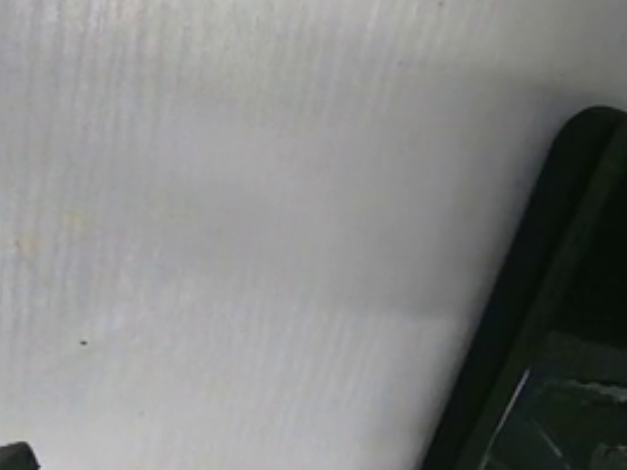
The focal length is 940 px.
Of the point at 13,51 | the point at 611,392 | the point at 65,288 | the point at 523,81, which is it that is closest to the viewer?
the point at 13,51

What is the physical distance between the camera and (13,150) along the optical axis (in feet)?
0.57

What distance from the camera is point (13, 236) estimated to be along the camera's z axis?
0.18m

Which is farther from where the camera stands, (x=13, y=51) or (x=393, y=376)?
(x=393, y=376)

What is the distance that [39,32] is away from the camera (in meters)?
0.17

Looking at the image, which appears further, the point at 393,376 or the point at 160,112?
the point at 393,376

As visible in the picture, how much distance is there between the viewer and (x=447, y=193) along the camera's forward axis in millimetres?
233

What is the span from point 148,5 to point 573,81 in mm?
114

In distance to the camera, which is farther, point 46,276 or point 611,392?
point 611,392

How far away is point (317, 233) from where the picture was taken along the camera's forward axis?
21.7 cm

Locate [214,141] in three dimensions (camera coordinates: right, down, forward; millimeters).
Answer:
(-20, -19, 195)

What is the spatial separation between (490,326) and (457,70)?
71 millimetres

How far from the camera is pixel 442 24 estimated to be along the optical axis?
0.21 m

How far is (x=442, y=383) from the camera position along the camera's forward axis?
10.10 inches

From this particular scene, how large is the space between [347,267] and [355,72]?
0.151 feet

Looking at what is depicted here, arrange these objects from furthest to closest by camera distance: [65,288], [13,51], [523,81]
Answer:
1. [523,81]
2. [65,288]
3. [13,51]

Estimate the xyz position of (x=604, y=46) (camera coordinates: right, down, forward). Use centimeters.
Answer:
(7.4, -4.7, 24.2)

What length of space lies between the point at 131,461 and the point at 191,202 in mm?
63

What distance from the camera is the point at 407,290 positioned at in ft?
0.78

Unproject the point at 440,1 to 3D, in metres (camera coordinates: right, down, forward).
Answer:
(0.028, -0.051, 0.212)

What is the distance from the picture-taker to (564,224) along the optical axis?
242 mm

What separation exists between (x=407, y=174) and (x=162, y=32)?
0.07m

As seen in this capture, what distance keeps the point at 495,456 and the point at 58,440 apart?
0.12 m
